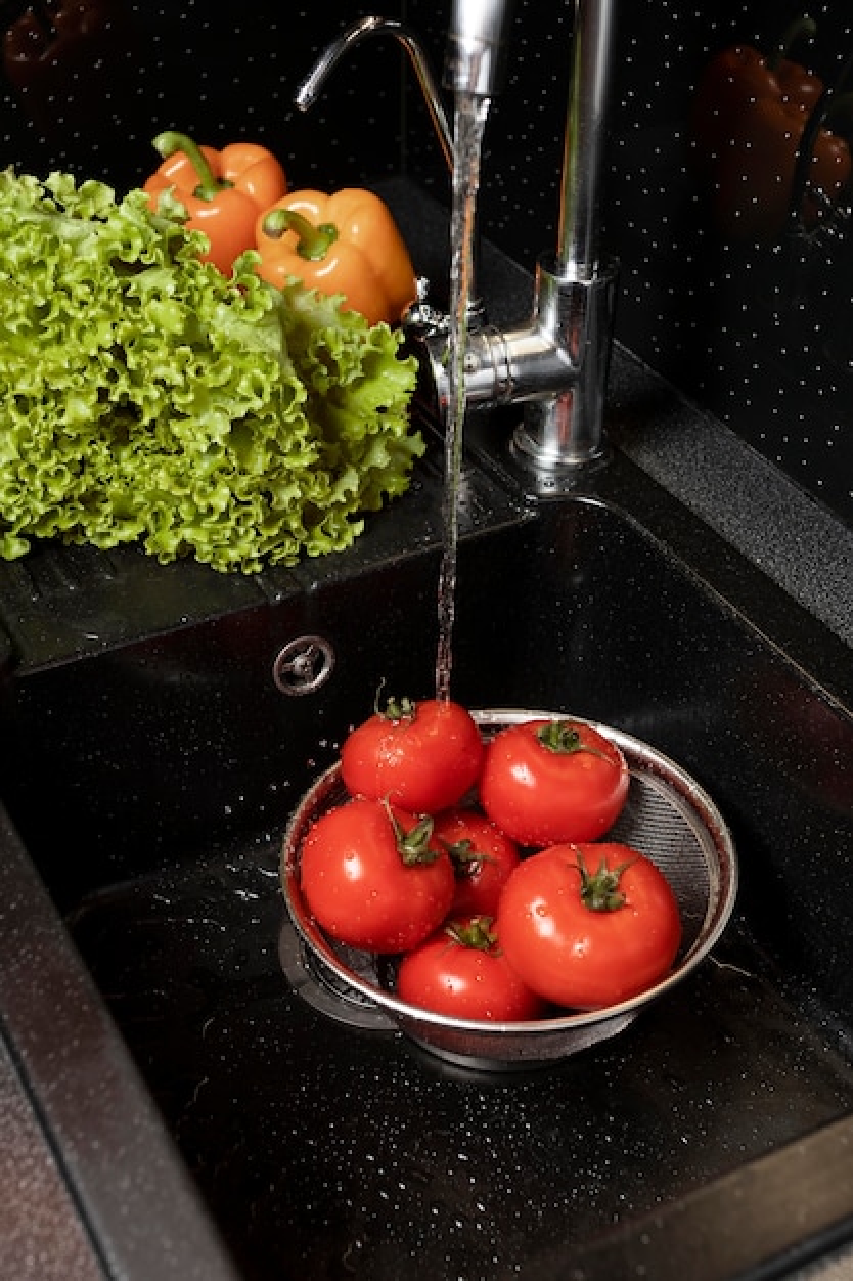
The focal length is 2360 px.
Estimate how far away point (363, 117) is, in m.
1.442
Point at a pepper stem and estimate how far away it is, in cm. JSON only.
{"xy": [195, 160], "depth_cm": 125.5}
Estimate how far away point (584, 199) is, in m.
1.135
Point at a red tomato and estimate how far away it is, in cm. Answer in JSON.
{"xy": [590, 923], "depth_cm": 97.7}
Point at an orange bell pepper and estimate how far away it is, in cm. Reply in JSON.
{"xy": [338, 250], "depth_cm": 122.4}
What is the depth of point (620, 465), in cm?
121.4
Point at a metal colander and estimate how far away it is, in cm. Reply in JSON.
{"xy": [485, 1044], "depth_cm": 100.8}
